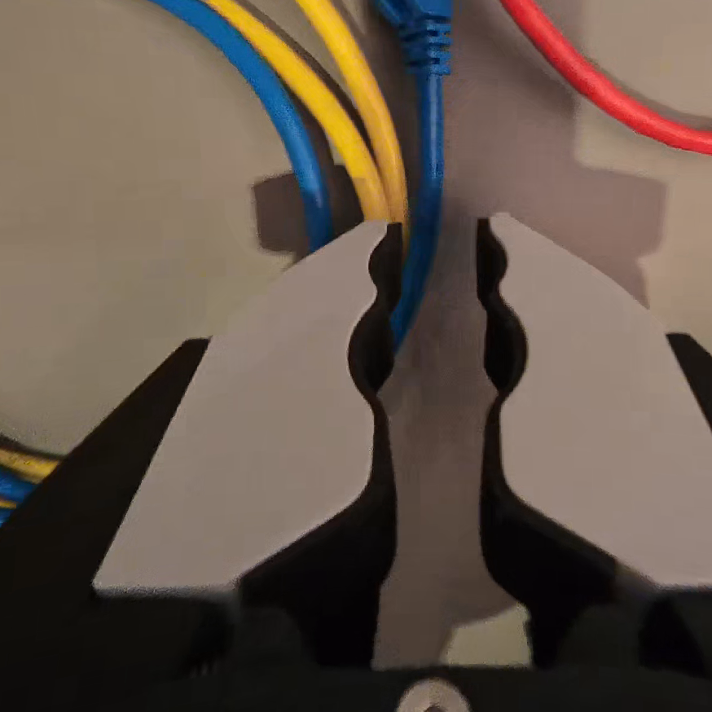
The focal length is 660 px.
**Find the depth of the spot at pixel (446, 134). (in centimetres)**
The depth is 14.6 cm.

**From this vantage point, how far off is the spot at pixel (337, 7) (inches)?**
It's about 5.5 in away.

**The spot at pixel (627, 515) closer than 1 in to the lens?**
no

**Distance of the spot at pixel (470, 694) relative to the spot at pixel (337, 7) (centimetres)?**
~13.5 cm

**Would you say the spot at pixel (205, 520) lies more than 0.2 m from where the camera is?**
no

